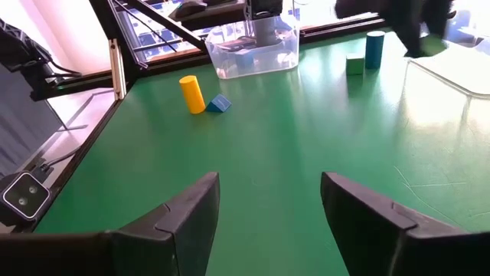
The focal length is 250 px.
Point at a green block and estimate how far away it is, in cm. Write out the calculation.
Position in the image: (354, 60)
Endpoints: (355, 54), (355, 74)
Size in pixels = 74 − 54 = 20 px
Physical size ≈ 3.6 cm
Depth = focal length × physical size ÷ size in pixels = 250 × 3.6 ÷ 20 = 45.0 cm
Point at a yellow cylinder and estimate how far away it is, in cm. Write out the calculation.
Position in the image: (189, 85)
Endpoints: (186, 76), (199, 113)
Size in pixels = √((199 − 186)² + (113 − 76)²) = 39 px
Physical size ≈ 6.8 cm
Depth = focal length × physical size ÷ size in pixels = 250 × 6.8 ÷ 39 = 43.6 cm
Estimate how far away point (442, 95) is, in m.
0.374
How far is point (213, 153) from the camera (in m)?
0.354
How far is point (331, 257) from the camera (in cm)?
21.1
